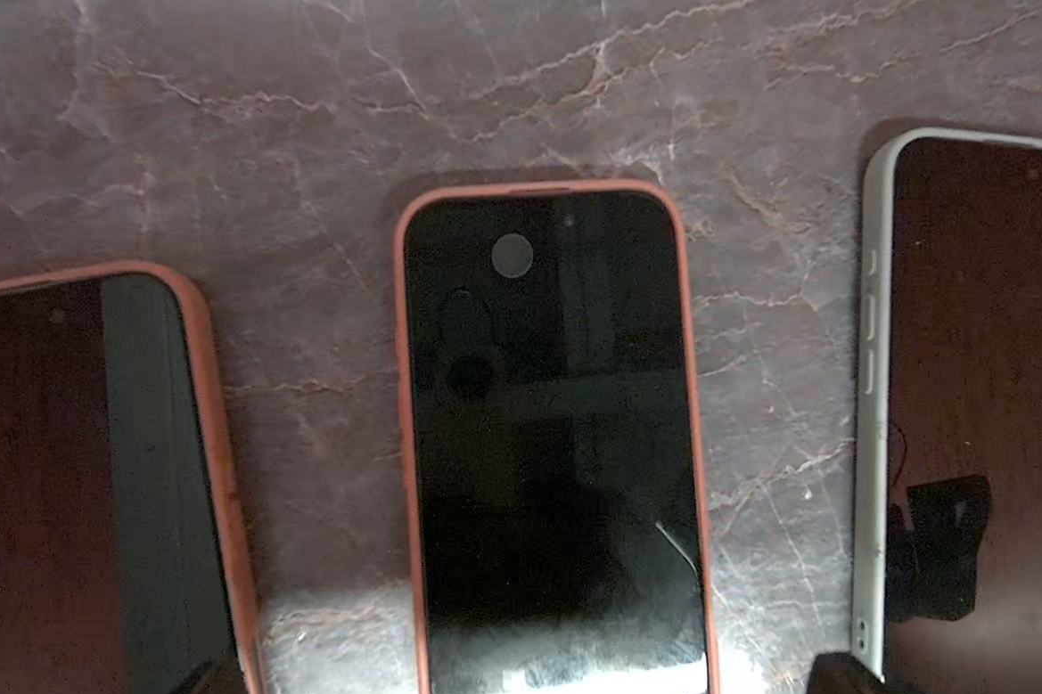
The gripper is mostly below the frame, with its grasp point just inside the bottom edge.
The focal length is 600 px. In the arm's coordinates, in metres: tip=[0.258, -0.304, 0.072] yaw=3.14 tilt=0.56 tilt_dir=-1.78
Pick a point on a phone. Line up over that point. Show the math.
Phone: pixel (553, 469)
Spot straight below the gripper: (500, 581)
Error right in the picture ≈ 0.014 m
Error up in the picture ≈ 0.025 m
Picture right, in the arm's axes = (cos(yaw), sin(yaw)) = (cos(3.14), sin(3.14)) = (-1.000, 0.002)
Picture up, in the arm's axes = (-sin(yaw), cos(yaw)) = (-0.002, -1.000)
Move = error right × picture right + error up × picture up = 0.014 × (-1.000, 0.002) + 0.025 × (-0.002, -1.000) = (-0.014, -0.025) m
Goal = tip + move = (0.258, -0.304) + (-0.014, -0.025) = (0.244, -0.329) m
Distance to move = √((-0.014)² + (-0.025)²) = 0.029 m
Lined up already (within 0.02 m)? 0.029 ≥ 0.02, so no
